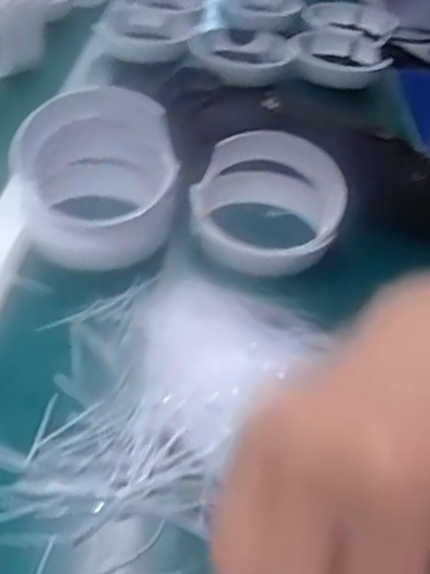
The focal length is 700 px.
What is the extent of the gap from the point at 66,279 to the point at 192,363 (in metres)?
0.132

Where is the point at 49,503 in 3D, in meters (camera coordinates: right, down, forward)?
(-0.086, 0.113, 0.377)

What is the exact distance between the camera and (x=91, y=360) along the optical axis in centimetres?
46.0

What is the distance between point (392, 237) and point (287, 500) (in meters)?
0.479

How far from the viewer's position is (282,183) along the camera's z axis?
24.00 inches

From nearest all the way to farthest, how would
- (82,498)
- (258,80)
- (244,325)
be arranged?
(82,498)
(244,325)
(258,80)

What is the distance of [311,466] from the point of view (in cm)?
16.3

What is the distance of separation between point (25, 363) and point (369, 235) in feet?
1.044

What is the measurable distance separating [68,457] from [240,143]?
12.14 inches

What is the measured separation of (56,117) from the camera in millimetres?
560

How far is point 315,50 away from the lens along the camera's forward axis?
2.818 ft

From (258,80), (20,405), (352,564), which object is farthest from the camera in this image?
(258,80)

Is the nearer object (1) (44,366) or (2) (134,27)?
(1) (44,366)

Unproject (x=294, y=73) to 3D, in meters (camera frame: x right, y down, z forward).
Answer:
(0.090, -0.242, 0.788)

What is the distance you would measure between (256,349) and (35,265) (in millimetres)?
180

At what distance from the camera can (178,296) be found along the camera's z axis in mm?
498

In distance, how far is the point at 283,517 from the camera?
16.9cm

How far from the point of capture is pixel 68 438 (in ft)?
1.339

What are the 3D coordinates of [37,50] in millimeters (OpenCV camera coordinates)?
(-201, -267, 781)

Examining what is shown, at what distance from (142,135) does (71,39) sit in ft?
1.348

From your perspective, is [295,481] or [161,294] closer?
[295,481]

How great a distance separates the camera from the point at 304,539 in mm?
166

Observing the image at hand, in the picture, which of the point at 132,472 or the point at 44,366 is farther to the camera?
the point at 44,366
